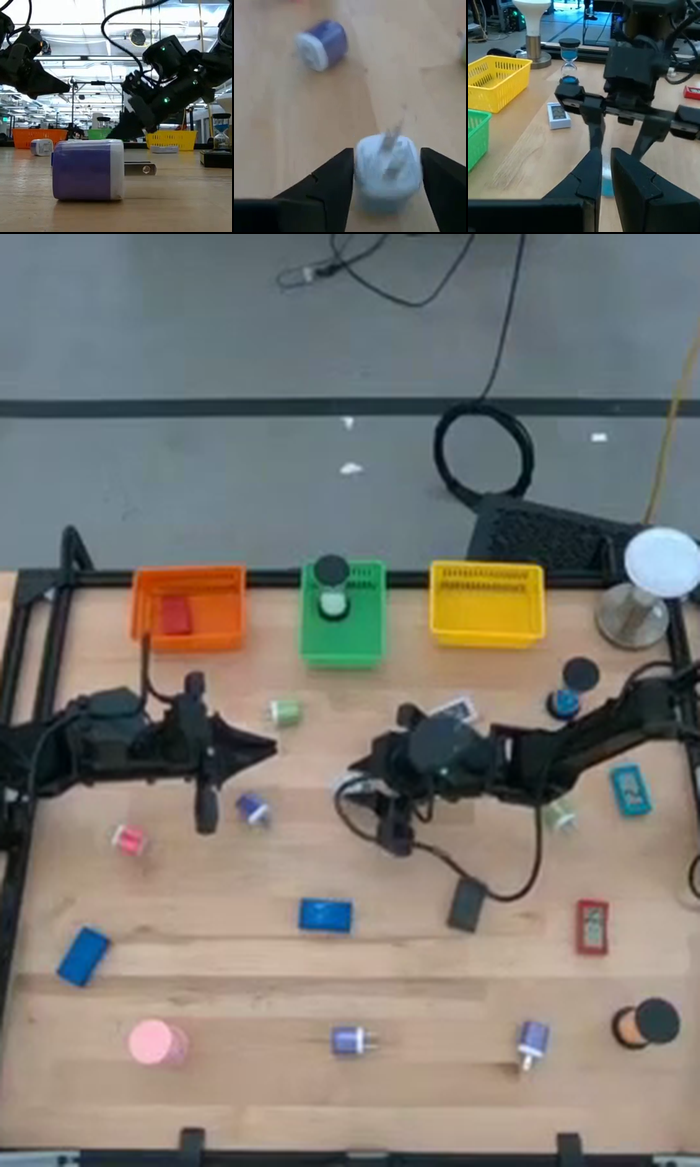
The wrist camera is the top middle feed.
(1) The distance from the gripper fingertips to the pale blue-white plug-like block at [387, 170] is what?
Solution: 1.5 cm
